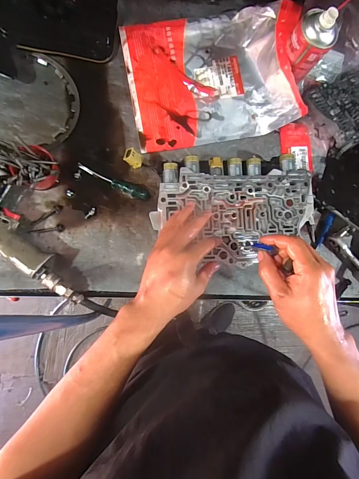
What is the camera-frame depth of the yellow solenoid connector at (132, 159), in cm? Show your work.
Edge pixels: (125, 152), (142, 165)
Real span parallel to the image plane ≈ 3.8 cm
Span in pixels = sqrt((142 - 125)^2 + (165 - 152)^2) = 21 px
Focal length ≈ 290 px
Distance from the camera = focal length * real span / span in pixels = 290 * 3.8 / 21 = 52.5 cm
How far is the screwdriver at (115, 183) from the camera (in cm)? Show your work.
Edge pixels: (79, 169), (150, 195)
Real span parallel to the image plane ≈ 14.0 cm
Span in pixels = sqrt((150 - 79)^2 + (195 - 169)^2) = 76 px
Distance from the camera = focal length * real span / span in pixels = 290 * 14.0 / 76 = 53.4 cm
